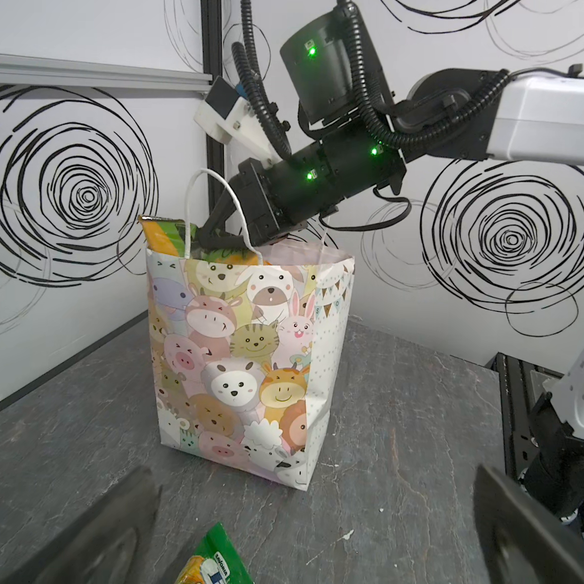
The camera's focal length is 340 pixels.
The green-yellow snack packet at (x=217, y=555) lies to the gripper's left.
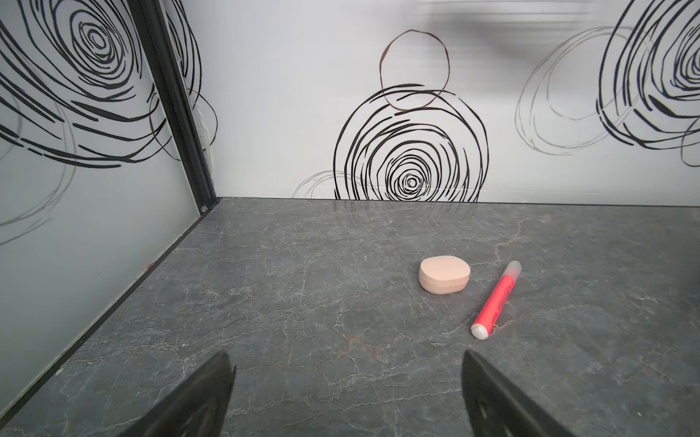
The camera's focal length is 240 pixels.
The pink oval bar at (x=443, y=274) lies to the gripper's right.
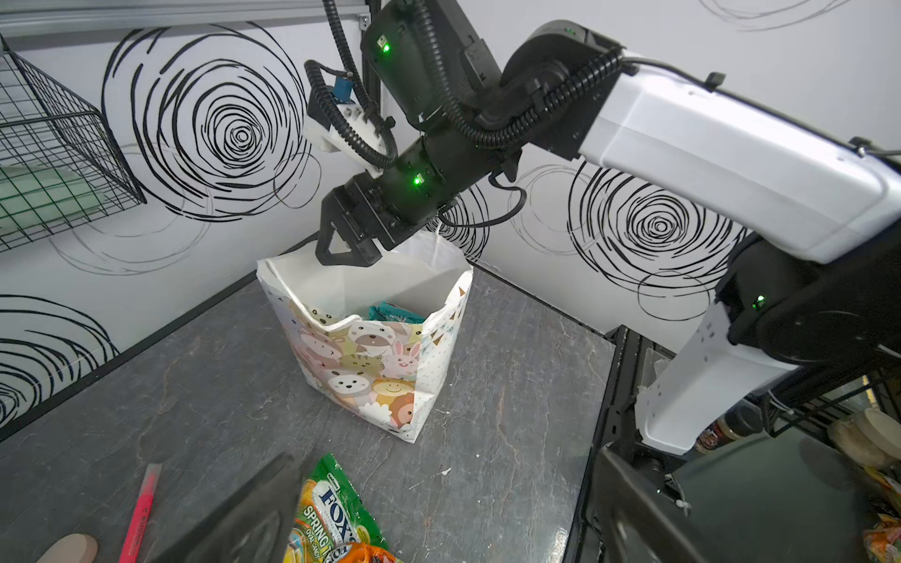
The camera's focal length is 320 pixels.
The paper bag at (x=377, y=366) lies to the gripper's left.
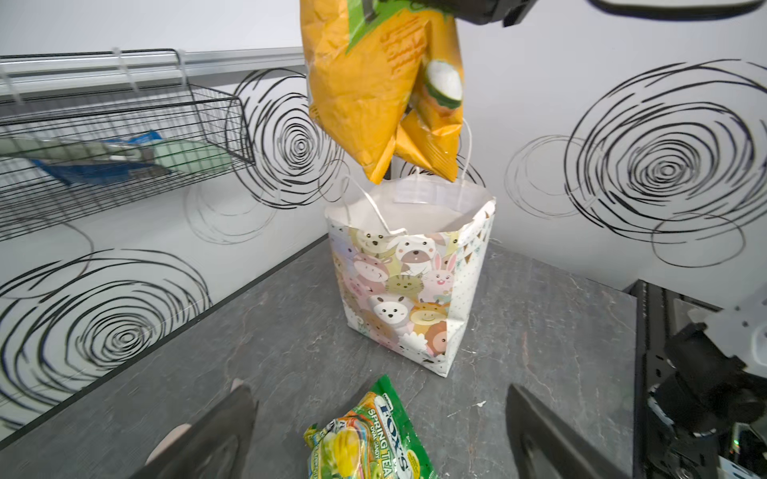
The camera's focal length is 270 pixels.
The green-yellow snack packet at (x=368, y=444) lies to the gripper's left.
